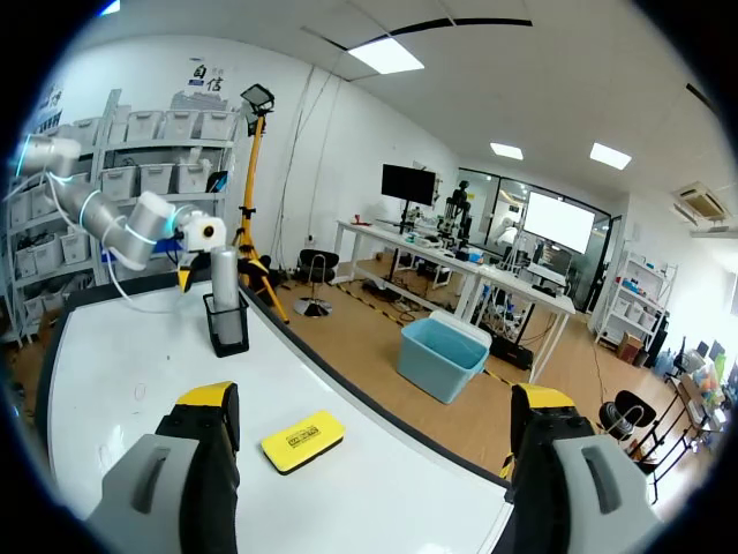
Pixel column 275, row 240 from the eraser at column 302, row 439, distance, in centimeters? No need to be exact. 269cm.
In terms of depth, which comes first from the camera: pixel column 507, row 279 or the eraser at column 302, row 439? The eraser at column 302, row 439.
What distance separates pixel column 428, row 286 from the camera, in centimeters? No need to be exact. 343cm.
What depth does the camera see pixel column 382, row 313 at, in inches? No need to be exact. 94in.
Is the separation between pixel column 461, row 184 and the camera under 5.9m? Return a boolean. True
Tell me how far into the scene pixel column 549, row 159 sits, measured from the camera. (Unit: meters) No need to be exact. 3.17m.
